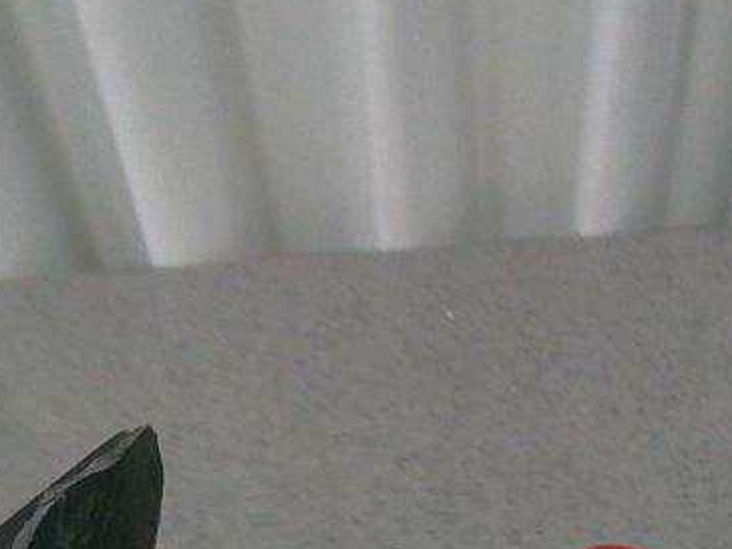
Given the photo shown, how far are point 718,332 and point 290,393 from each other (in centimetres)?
25.4

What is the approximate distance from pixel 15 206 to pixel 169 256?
0.110 m

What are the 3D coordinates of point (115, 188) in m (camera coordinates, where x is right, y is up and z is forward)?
(-0.170, 0.059, 0.555)

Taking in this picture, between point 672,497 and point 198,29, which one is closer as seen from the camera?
point 672,497

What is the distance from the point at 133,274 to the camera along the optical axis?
57.7 centimetres

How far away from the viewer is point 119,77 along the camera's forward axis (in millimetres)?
495

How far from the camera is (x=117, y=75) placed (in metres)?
0.493

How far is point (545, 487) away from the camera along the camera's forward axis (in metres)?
0.383

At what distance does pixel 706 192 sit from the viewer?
558 millimetres

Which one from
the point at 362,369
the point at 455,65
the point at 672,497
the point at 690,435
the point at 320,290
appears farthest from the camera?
the point at 320,290

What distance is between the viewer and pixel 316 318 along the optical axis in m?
0.514

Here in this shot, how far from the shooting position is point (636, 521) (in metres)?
0.361

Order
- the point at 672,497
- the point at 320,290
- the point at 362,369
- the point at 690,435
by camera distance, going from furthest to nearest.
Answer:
the point at 320,290
the point at 362,369
the point at 690,435
the point at 672,497

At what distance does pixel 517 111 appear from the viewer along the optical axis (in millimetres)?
524

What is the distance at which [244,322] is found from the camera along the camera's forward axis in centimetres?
51.7

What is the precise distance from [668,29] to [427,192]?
0.184 meters

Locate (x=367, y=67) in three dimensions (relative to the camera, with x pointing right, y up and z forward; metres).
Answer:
(0.001, 0.127, 0.492)

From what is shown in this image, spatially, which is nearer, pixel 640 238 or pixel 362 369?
pixel 362 369

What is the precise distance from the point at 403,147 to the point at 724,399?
24.7 cm

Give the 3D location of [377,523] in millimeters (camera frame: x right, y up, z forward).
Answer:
(5, -117, 376)

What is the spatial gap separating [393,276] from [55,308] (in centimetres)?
22.9

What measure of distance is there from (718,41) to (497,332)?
0.236 meters
